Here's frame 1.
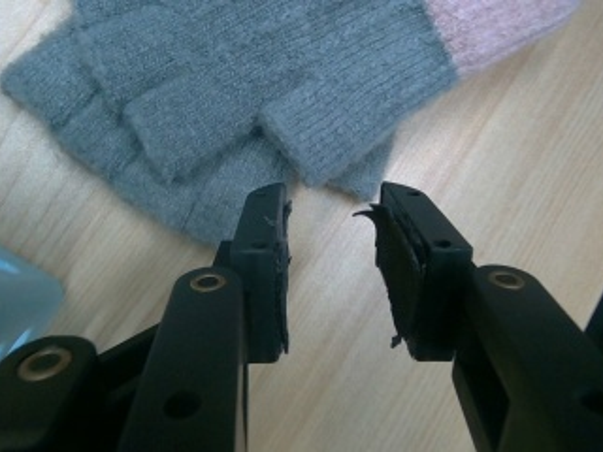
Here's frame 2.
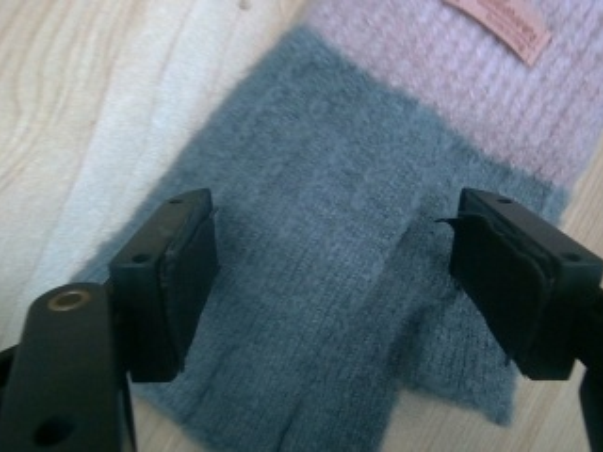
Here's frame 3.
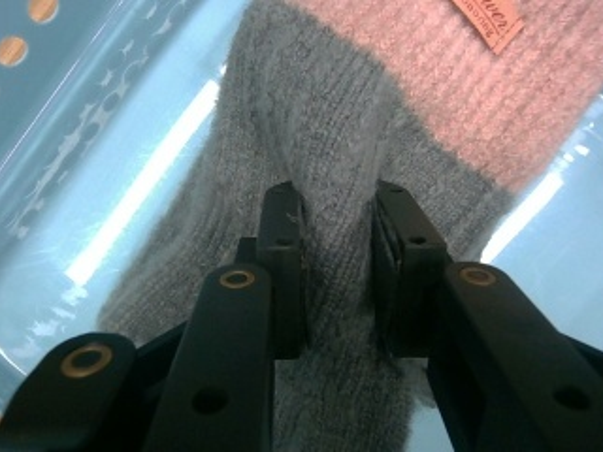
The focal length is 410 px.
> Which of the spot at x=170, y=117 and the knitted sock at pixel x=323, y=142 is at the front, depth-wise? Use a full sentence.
Weighing the spot at x=170, y=117 against the knitted sock at pixel x=323, y=142 for camera distance, the nearer is the knitted sock at pixel x=323, y=142.
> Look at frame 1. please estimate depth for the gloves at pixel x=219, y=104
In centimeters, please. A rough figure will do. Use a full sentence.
The gloves at pixel x=219, y=104 appear at a camera distance of 13 centimetres.
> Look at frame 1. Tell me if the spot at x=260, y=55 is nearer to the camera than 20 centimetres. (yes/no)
yes
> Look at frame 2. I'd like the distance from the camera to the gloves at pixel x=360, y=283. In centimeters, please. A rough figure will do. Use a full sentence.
Seen from the camera, the gloves at pixel x=360, y=283 lie at a depth of 10 centimetres.
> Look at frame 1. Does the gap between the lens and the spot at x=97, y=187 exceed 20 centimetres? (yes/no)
no
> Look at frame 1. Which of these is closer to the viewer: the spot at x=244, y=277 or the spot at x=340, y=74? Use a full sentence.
Of the spot at x=340, y=74 and the spot at x=244, y=277, the one nearer the lens is the spot at x=244, y=277.
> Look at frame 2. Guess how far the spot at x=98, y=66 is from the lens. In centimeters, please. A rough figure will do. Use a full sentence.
The spot at x=98, y=66 has a depth from the camera of 13 centimetres.
